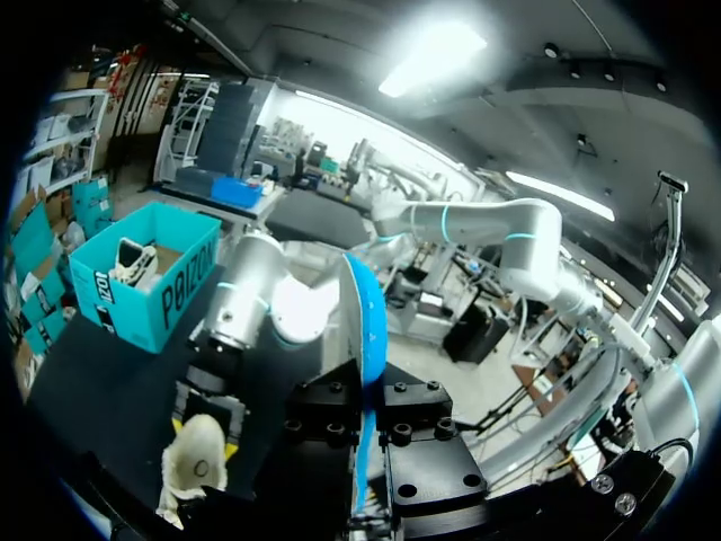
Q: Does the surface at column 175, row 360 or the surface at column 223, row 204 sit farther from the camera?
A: surface at column 223, row 204
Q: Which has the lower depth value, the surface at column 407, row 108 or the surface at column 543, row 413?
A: surface at column 543, row 413
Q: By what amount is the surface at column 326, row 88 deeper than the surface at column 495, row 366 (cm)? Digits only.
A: 155.0
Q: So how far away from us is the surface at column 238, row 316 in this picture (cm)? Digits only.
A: 32.6
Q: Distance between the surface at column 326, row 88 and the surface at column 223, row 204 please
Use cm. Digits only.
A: 462.5
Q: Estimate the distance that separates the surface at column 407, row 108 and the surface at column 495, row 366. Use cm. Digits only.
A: 532.7
